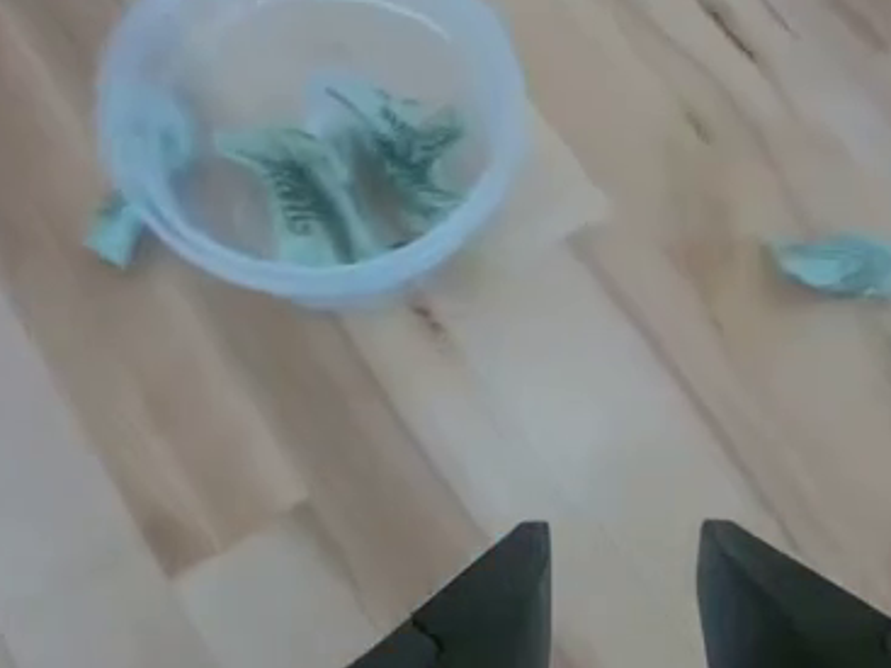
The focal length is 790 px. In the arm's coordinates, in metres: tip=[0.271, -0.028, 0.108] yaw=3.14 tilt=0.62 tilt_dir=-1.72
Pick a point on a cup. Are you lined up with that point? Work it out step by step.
Cup: at (336, 161)
Where the gripper would land if lowered straight down: (545, 585)
Gap right in the picture ≈ -0.065 m
Gap up in the picture ≈ 0.123 m
Picture right, in the arm's axes = (cos(yaw), sin(yaw)) = (cos(3.14), sin(3.14)) = (-1.000, 0.002)
Picture up, in the arm's axes = (-sin(yaw), cos(yaw)) = (-0.002, -1.000)
Move = gap right × picture right + gap up × picture up = -0.065 × (-1.000, 0.002) + 0.123 × (-0.002, -1.000) = (0.065, -0.123) m
Target = tip + move = (0.271, -0.028) + (0.065, -0.123) = (0.336, -0.151) m
Length of the move = √(0.065² + (-0.123)²) = 0.139 m
Lined up (within 0.02 m)? 0.139 ≥ 0.02, so no
